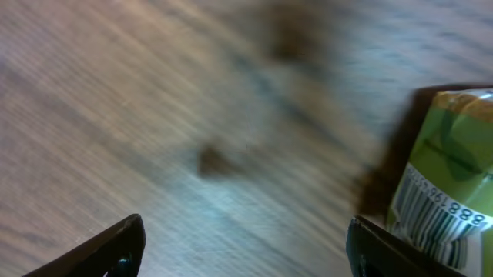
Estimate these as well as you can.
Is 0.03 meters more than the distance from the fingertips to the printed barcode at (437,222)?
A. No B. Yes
A.
